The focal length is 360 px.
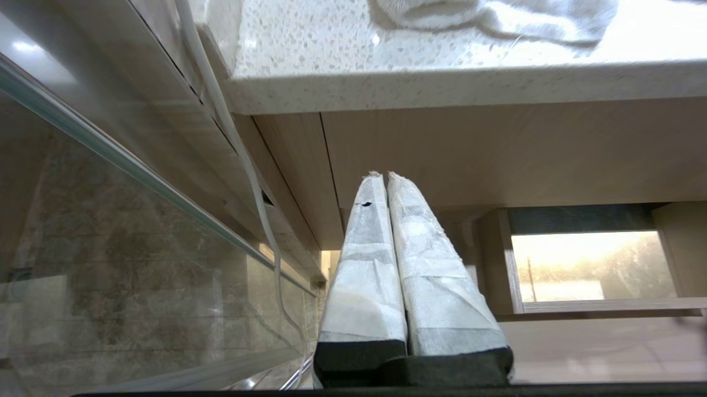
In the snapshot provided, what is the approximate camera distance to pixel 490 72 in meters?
0.224

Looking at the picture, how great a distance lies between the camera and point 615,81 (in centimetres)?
23.5

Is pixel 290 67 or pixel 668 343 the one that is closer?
pixel 290 67

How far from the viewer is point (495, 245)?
2.242ft

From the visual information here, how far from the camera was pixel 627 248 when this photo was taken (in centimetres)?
78.0

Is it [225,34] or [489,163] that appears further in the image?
[489,163]

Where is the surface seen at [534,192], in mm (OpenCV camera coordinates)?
(270, -26, 514)

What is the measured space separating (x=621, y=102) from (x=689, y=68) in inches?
2.61

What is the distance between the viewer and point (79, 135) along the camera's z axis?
0.169 metres

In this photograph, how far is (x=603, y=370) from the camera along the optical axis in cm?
68.2

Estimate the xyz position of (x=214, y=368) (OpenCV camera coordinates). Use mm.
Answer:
(-116, 138, 312)

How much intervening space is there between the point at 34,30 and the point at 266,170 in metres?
0.212

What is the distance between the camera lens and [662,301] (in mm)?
609

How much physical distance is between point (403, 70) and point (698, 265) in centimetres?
81.2

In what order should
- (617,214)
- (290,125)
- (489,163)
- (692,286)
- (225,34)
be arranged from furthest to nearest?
(617,214)
(692,286)
(489,163)
(290,125)
(225,34)

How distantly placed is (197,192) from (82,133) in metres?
0.117

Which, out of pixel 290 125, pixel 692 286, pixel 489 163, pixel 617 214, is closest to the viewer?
pixel 290 125

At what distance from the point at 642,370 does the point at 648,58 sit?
71.6cm

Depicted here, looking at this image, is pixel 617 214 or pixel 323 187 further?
pixel 617 214

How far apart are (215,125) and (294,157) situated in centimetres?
15.0

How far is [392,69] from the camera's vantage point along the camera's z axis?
0.728ft

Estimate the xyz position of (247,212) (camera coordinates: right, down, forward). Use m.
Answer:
(-0.108, 0.003, 0.386)

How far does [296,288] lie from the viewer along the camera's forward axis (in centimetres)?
68.1
